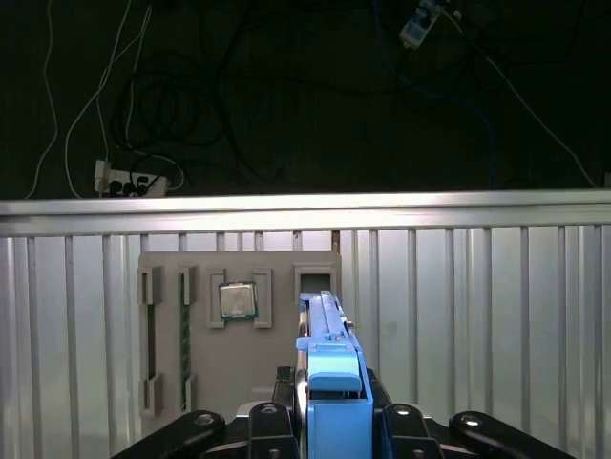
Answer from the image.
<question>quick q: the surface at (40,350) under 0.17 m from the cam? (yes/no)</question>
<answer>No.</answer>
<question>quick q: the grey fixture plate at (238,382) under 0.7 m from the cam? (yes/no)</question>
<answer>Yes.</answer>
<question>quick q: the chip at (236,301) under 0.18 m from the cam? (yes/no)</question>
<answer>No.</answer>
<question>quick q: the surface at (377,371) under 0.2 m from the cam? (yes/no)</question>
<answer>No.</answer>
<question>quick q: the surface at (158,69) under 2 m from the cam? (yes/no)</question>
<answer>Yes.</answer>
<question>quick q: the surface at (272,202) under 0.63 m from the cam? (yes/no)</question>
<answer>Yes.</answer>
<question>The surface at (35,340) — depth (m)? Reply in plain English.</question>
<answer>Somewhere near 0.392 m.</answer>
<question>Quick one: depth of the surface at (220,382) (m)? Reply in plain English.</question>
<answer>That's 0.384 m.</answer>
